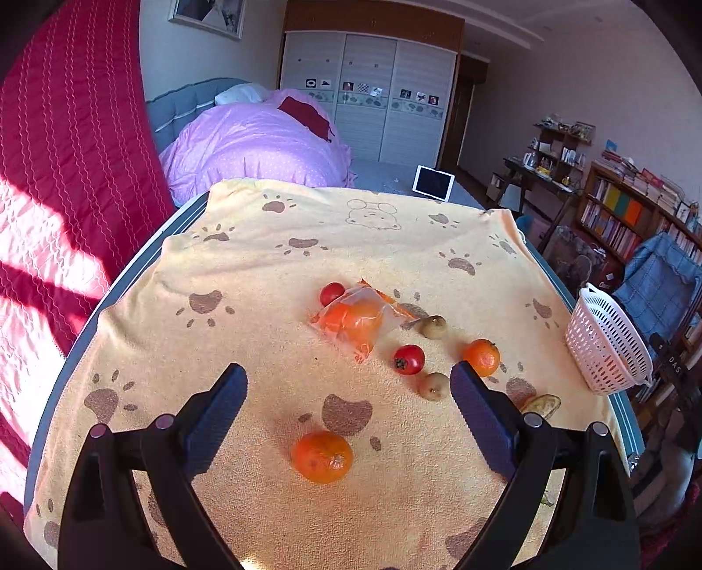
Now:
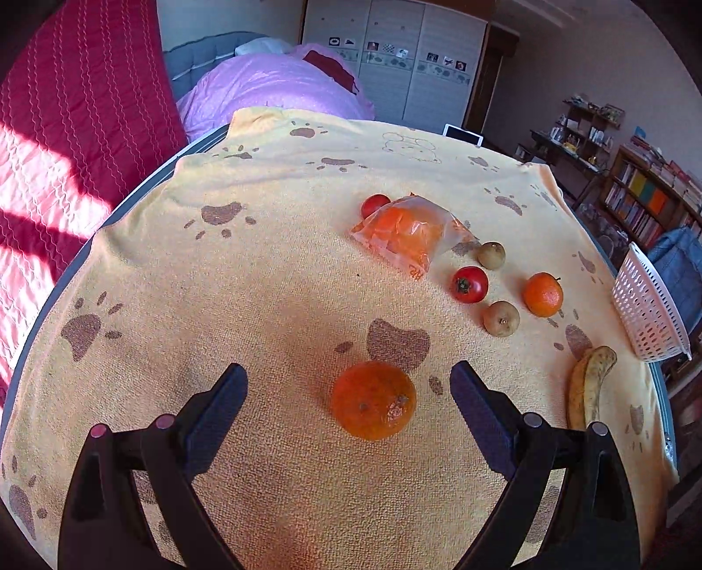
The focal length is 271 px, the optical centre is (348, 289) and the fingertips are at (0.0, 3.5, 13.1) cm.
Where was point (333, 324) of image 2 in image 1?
[296, 400]
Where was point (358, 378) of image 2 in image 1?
[310, 441]
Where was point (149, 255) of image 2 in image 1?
[150, 340]
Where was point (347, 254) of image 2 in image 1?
[307, 340]
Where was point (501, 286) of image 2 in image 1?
[443, 353]
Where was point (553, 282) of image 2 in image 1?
[489, 347]
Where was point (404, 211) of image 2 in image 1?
[348, 307]
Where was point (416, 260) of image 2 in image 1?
[358, 349]
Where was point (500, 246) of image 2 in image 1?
[442, 319]
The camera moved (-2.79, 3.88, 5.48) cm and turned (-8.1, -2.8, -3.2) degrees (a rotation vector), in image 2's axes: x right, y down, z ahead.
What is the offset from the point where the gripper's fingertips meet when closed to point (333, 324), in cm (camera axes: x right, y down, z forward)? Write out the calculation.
In image 1: (296, 400)
Lens distortion: too large to triangulate
Estimated depth: about 17.2 cm
Right of the camera = (x - centre x) * depth / focal length = (333 - 348) * 17.2 / 271 = -1.0 cm
Down from the camera = (y - centre y) * depth / focal length = (324 - 289) * 17.2 / 271 = 2.2 cm
From the fingertips = (right, down, depth) - fingertips = (-1.0, 2.2, 17.2) - (0.0, 3.5, 13.1) = (-1.0, -1.3, 4.1) cm
If I closed now, would that point be between the fingertips? no
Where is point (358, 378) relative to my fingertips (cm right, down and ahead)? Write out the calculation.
In image 1: (310, 441)
Lens distortion: too large to triangulate
Estimated depth: about 11.8 cm
Right of the camera = (x - centre x) * depth / focal length = (358 - 348) * 11.8 / 271 = 0.4 cm
Down from the camera = (y - centre y) * depth / focal length = (378 - 289) * 11.8 / 271 = 3.9 cm
From the fingertips = (right, down, depth) - fingertips = (0.4, 3.9, 11.8) - (0.0, 3.5, 13.1) = (0.4, 0.4, -1.3) cm
If I closed now, would that point be between the fingertips? yes
